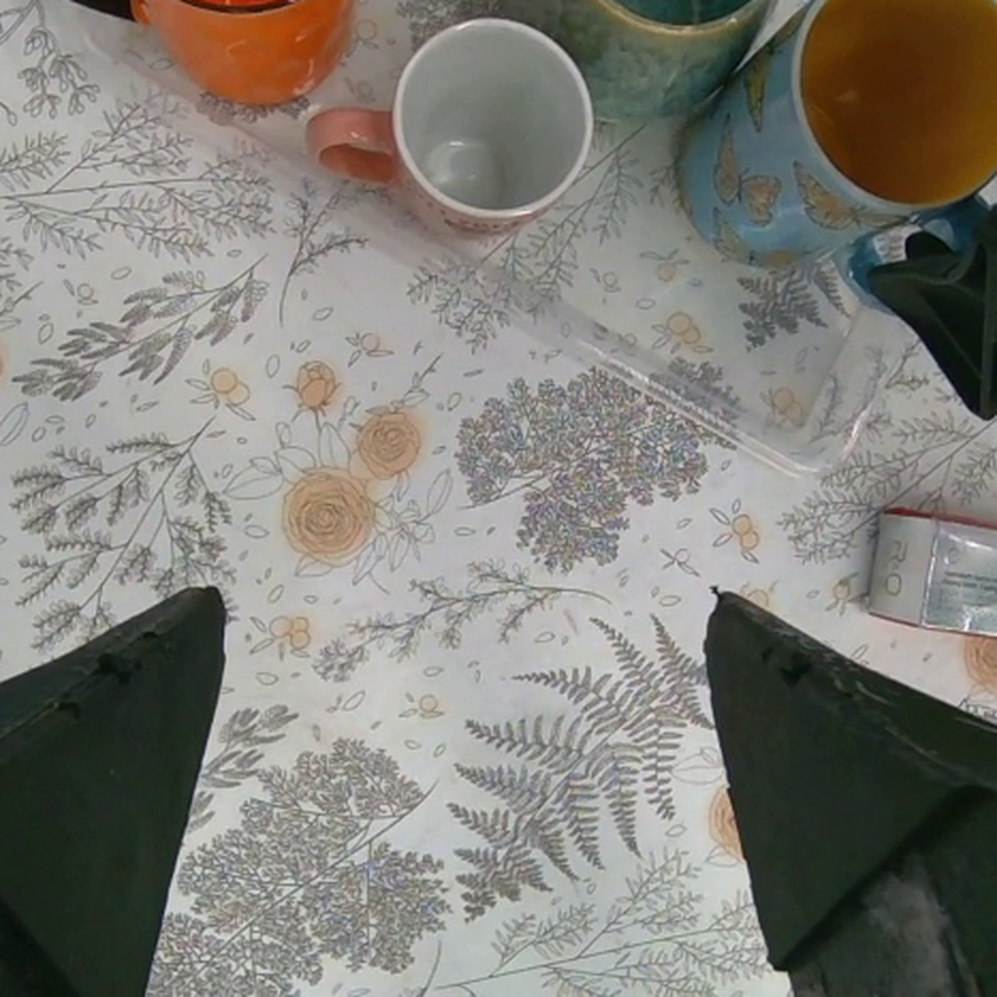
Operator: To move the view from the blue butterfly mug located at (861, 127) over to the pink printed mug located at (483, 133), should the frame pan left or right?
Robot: Left
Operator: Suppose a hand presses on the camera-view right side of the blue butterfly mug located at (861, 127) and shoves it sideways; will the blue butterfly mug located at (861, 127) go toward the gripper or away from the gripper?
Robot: Toward the gripper
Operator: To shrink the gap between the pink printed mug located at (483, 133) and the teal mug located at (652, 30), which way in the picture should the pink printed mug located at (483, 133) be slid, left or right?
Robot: Right
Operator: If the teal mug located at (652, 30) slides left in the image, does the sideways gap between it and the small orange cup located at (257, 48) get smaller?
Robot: Yes
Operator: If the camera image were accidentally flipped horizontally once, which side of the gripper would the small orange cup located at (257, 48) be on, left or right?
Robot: Right
